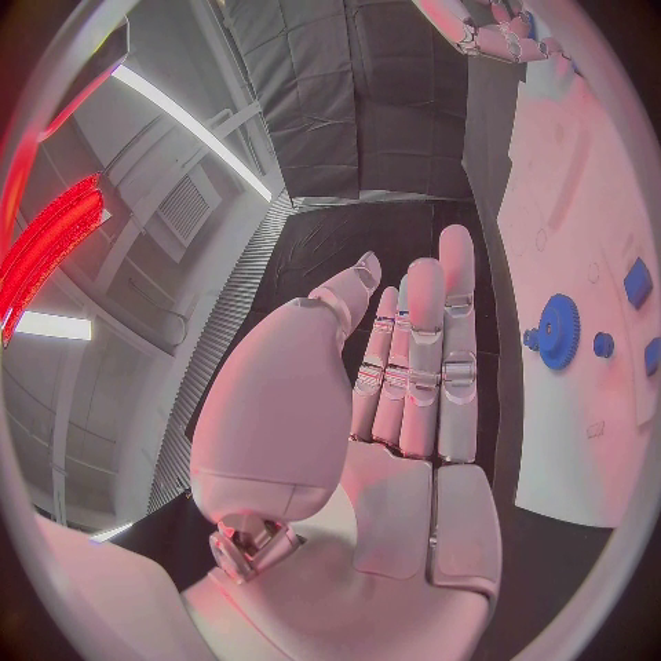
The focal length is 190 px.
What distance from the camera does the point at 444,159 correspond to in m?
0.874

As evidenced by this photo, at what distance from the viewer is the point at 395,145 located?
0.914 m

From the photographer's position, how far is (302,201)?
1.402m

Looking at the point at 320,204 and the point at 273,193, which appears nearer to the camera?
the point at 320,204

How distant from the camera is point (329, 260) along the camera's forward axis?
1.016m

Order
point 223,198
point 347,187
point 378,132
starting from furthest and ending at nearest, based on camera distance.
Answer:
point 223,198
point 347,187
point 378,132

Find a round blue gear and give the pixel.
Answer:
(558,329)

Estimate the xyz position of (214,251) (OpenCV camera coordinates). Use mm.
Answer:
(-1120, -600, 1468)

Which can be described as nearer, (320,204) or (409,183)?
(409,183)

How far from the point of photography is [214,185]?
4.715ft

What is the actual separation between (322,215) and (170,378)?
150.7 cm

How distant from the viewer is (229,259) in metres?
1.397

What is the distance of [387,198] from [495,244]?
39.85 inches

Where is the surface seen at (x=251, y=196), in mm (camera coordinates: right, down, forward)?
(-918, -1202, 1744)

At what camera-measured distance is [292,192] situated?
1.283 meters

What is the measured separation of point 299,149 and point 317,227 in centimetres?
47.8

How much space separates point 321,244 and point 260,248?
0.531 m

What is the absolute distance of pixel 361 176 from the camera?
1120 millimetres
